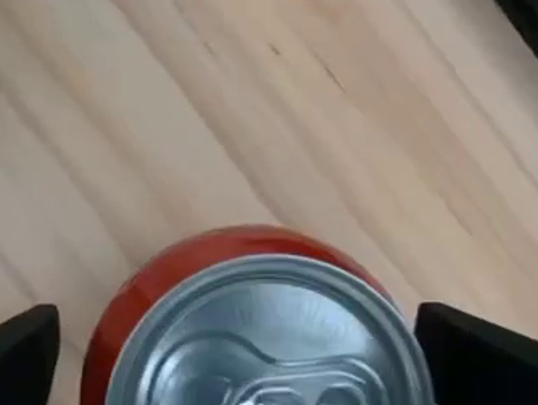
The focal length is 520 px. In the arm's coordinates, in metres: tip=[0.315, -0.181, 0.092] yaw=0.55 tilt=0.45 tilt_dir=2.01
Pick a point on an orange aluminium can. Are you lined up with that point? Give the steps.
Orange aluminium can: pixel (292, 404)
Spot straight below the gripper: (245, 318)
Offset right in the picture ~ 0.006 m
Offset up in the picture ~ -0.013 m
Picture right, in the arm's axes = (cos(yaw), sin(yaw)) = (cos(0.55), sin(0.55)) = (0.853, 0.523)
Picture up, in the arm's axes = (-sin(yaw), cos(yaw)) = (-0.523, 0.853)
Move = offset right * picture right + offset up * picture up = 0.006 * (0.853, 0.523) + (-0.013) * (-0.523, 0.853) = (0.012, -0.008) m
New position = tip + move = (0.315, -0.181) + (0.012, -0.008) = (0.327, -0.189) m
Length of the move = sqrt(0.012**2 + (-0.008)**2) = 0.014 m
Lined up (within 0.02 m)? 0.014 < 0.02, so yes
